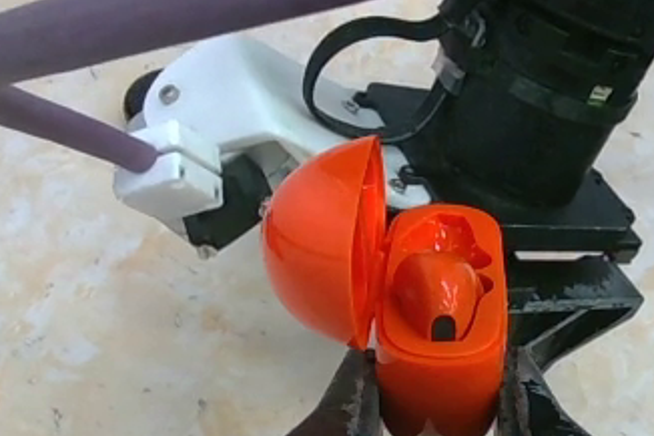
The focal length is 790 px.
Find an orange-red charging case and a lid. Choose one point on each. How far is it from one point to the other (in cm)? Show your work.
Orange-red charging case: at (416, 286), depth: about 11.5 cm
Lid: at (325, 215), depth: about 11.3 cm
Gap across the image: about 1.6 cm
Depth gap = 11.5 - 11.3 = 0.2 cm
Total distance = sqrt(gap across the image^2 + depth gap^2) = sqrt(1.6^2 + 0.2^2) = 1.6 cm
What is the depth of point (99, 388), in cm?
31.0
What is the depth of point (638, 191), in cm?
42.9
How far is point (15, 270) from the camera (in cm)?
33.8
